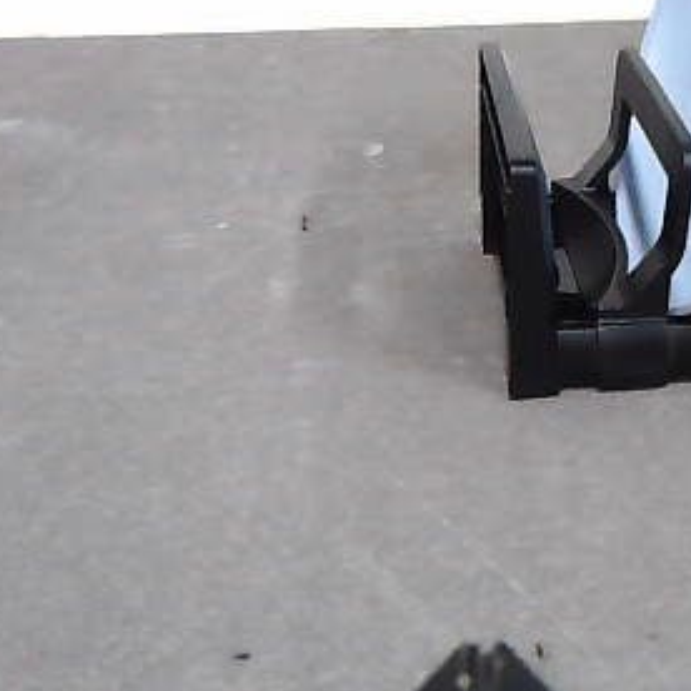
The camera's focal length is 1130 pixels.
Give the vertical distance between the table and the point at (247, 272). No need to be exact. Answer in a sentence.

It's 0 inches up.

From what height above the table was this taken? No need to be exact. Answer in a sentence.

The camera is at 8 inches.

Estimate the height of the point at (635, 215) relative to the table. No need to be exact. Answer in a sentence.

It's 1 inch up.

